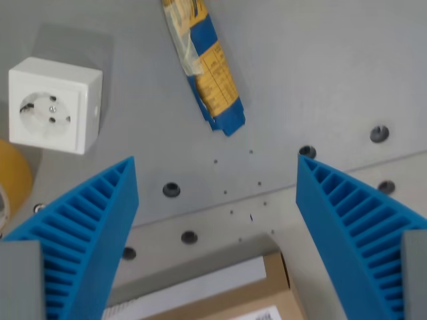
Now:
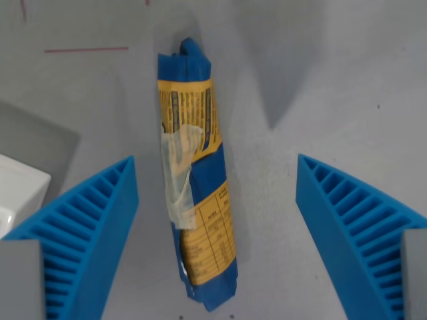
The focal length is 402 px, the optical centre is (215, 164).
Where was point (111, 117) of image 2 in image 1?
[130, 16]
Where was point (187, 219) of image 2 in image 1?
[196, 66]
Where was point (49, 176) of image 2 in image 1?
[100, 71]
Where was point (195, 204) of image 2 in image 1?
[199, 55]
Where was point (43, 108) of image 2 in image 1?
[85, 21]
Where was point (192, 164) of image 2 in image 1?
[190, 28]
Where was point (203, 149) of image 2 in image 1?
[194, 16]
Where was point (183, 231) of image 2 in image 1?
[196, 76]
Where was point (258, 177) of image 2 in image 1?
[241, 35]
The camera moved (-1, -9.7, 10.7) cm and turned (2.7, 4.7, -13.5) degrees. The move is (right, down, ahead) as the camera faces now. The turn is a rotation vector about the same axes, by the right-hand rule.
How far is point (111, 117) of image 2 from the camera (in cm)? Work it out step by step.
In image 1: (130, 16)
Lens distortion: small
Corrected for the turn = (130, 16) rotated by (-2.7, -4.7, 13.5) degrees = (132, 15)
Parallax in y = 15 - 117 = -102 px
Pixels from centre = 15 - 164 = -149 px
Depth = (focal length * move down - pixels from centre * move ahead) / parallax = (402 * (-9.7) - (-149) * 10.7) / (-102) = (-3899.4 - (-1594.3)) / (-102) = -2305.1 / (-102) = 22.6 cm
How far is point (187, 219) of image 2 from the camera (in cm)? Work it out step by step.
In image 1: (196, 66)
Lens distortion: small
Corrected for the turn = (196, 66) rotated by (-2.7, -4.7, 13.5) degrees = (185, 80)
Parallax in y = 80 - 219 = -139 px
Pixels from centre = 80 - 164 = -84 px
Depth = (focal length * move down - pixels from centre * move ahead) / parallax = (402 * (-9.7) - (-84) * 10.7) / (-139) = (-3899.4 - (-898.8)) / (-139) = -3000.6 / (-139) = 21.6 cm
